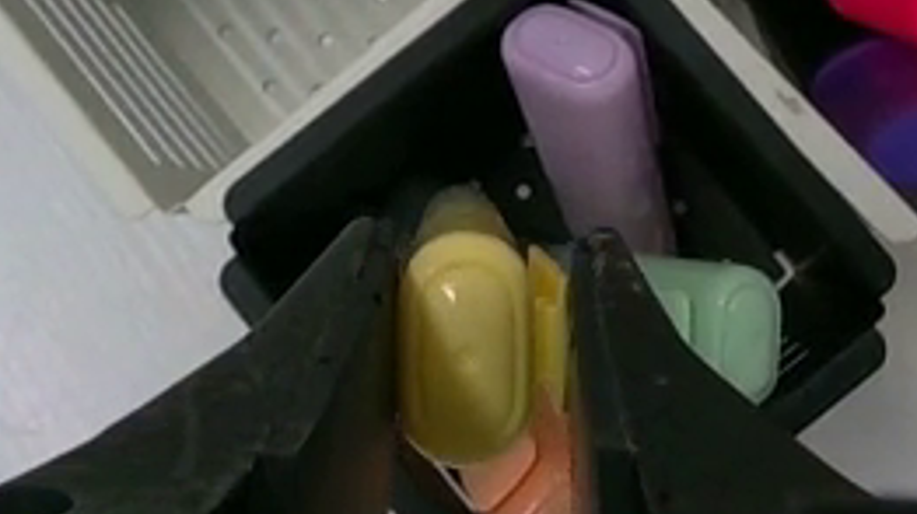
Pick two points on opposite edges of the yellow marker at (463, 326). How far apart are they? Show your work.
Actual span ≈ 1.0 cm
Opposite edges: (400, 326), (530, 326)
Span in pixels = 530 - 400 = 130 px
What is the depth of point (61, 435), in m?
0.325
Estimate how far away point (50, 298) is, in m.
0.328
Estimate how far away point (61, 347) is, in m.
0.327
